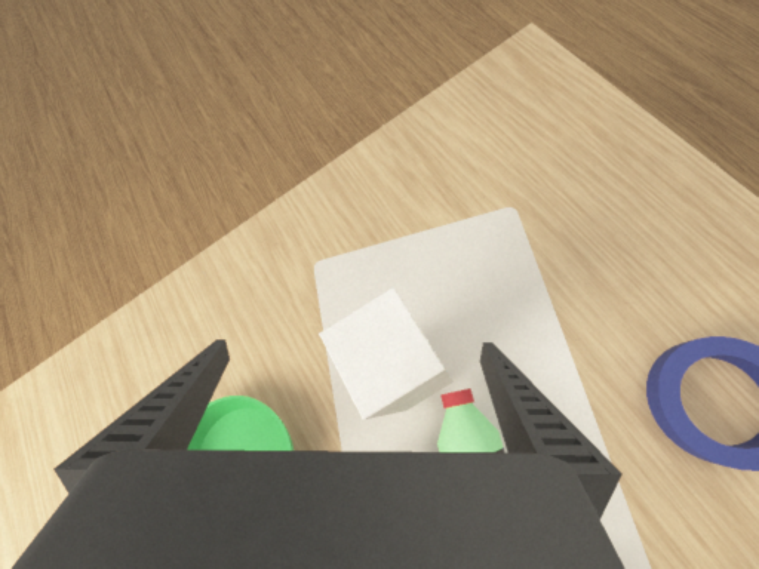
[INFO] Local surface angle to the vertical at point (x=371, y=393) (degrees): 90
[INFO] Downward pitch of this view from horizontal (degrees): 69
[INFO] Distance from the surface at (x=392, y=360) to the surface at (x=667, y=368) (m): 0.272
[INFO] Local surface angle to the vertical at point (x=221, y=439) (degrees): 90
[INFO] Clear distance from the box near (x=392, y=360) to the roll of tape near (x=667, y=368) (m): 0.178
